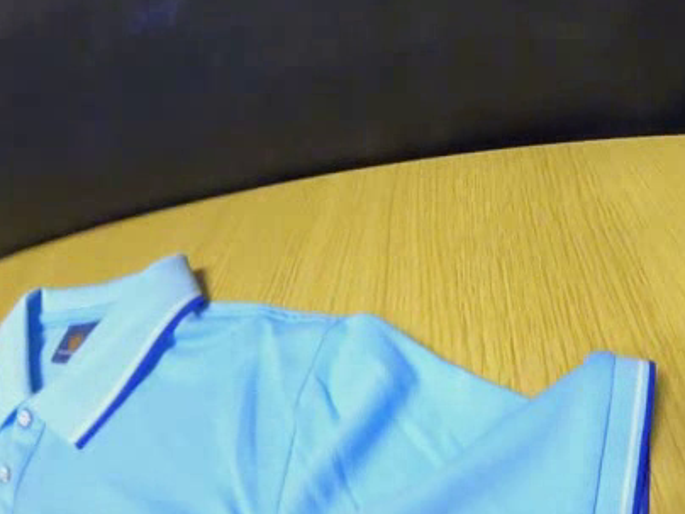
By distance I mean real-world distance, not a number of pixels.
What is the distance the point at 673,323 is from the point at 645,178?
0.407ft

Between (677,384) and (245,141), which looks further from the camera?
(245,141)

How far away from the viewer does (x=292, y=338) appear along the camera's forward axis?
22.9 cm

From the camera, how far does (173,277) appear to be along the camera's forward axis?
286 millimetres

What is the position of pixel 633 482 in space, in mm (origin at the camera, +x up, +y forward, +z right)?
(-76, 128, 79)

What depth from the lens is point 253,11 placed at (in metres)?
0.293

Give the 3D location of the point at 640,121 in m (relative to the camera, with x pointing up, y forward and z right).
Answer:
(0.111, 0.318, 0.192)

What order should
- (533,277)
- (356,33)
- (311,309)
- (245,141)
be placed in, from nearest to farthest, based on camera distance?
(533,277)
(311,309)
(356,33)
(245,141)

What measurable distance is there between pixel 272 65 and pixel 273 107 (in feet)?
0.102

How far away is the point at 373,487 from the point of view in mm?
166

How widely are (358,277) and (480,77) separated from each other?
0.161m

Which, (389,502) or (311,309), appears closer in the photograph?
(389,502)

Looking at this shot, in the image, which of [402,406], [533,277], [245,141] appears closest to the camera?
[402,406]

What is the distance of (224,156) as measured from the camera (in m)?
0.357

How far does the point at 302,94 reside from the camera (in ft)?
1.071

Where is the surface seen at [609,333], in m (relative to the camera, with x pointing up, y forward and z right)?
(-0.033, 0.183, 0.100)

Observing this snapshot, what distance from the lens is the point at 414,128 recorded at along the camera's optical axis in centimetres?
33.6

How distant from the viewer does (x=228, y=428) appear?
0.196m

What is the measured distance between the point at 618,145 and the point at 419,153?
0.419 ft

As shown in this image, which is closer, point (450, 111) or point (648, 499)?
point (648, 499)

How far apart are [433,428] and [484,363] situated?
0.034 meters

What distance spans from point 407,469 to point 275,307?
11.2cm

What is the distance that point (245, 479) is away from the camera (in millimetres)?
180
